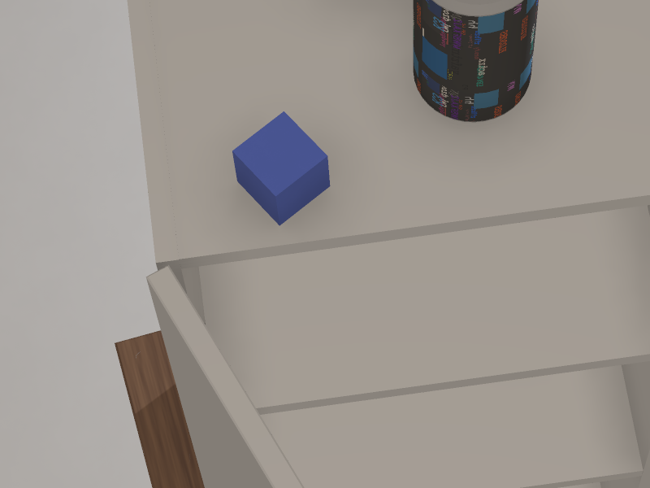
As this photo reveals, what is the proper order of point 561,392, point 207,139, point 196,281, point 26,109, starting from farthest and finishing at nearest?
point 26,109
point 561,392
point 196,281
point 207,139

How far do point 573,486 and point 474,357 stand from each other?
0.49m

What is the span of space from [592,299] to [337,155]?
289mm

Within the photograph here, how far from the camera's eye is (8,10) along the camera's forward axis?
2800mm

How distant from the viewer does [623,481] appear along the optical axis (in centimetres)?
171.1

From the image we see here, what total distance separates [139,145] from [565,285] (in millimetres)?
1368

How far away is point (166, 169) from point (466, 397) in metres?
0.51

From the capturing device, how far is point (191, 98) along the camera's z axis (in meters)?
1.20

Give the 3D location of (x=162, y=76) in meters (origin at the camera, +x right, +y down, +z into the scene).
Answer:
(-0.092, -0.095, 1.210)

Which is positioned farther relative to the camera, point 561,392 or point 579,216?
point 561,392

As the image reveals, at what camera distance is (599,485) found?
1.85m

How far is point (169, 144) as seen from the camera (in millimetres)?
1192

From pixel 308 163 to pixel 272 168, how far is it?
0.063ft

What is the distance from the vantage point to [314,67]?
1.21m

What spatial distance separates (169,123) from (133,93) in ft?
5.11

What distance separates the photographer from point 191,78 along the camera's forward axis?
1209 mm

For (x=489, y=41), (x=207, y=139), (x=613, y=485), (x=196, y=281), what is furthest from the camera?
(x=613, y=485)

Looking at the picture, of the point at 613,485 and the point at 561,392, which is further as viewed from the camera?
the point at 613,485

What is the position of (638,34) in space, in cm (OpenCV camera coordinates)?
(17.7, -11.8, 121.0)

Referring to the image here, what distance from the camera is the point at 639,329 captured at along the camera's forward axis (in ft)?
4.57

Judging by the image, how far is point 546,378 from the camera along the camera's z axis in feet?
5.37

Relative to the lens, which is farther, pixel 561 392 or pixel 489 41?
pixel 561 392

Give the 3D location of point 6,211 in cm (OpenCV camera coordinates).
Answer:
(-39.8, -4.1, 267.7)
